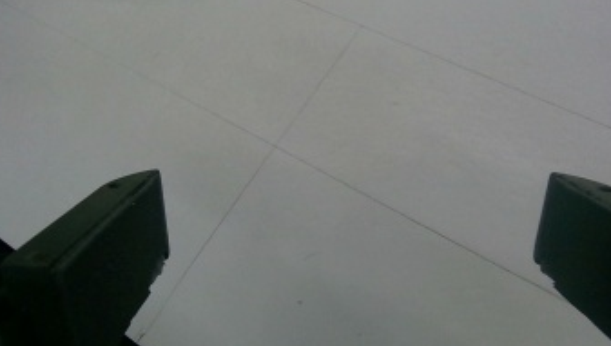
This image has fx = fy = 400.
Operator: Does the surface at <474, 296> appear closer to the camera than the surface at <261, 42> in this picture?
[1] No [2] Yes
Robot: [2] Yes
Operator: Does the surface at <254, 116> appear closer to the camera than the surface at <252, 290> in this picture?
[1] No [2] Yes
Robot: [1] No
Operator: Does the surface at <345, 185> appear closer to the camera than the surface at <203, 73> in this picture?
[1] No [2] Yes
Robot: [2] Yes
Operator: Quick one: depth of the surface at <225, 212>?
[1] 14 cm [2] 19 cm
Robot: [2] 19 cm
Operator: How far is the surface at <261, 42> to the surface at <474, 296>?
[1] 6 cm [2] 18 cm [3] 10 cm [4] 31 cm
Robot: [2] 18 cm
